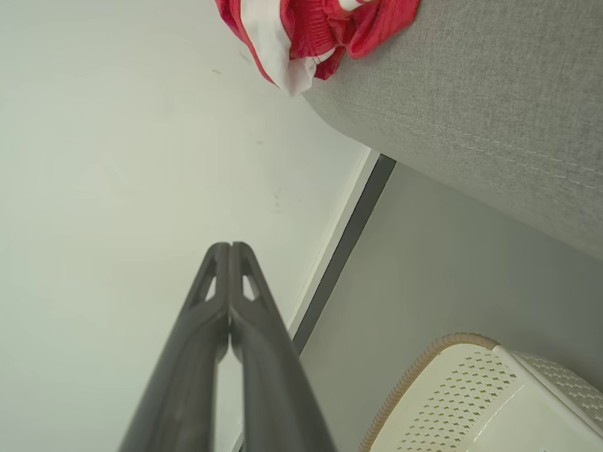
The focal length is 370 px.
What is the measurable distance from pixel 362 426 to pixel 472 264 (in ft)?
1.220

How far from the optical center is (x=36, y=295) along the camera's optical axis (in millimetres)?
620

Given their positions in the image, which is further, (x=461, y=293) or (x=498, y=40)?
(x=461, y=293)

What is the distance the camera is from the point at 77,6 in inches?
18.37

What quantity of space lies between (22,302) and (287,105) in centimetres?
62.1

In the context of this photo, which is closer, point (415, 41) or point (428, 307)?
point (415, 41)

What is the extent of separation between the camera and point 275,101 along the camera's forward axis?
2.030ft

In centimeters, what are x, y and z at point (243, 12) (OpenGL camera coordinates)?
(-4.2, 15.3, -26.0)

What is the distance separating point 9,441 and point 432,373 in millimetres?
976

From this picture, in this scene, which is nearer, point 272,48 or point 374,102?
point 272,48

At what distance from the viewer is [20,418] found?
0.724 m

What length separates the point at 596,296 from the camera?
1.426ft

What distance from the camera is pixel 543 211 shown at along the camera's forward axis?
0.700 ft

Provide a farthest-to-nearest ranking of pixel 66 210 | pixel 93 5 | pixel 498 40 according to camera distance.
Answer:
pixel 66 210
pixel 93 5
pixel 498 40

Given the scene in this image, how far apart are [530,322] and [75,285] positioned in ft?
2.417

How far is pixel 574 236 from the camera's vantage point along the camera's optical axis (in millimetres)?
210

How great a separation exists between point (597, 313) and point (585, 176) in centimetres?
35.0

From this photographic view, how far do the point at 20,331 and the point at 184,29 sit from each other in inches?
25.57

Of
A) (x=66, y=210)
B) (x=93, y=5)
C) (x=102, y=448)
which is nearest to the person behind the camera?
(x=93, y=5)

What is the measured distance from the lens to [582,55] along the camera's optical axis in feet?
0.511

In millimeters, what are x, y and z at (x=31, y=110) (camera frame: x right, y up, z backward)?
(-410, 179, -497)

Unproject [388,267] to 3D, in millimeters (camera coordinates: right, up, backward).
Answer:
(165, -80, -737)

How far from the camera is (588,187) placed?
0.171 meters
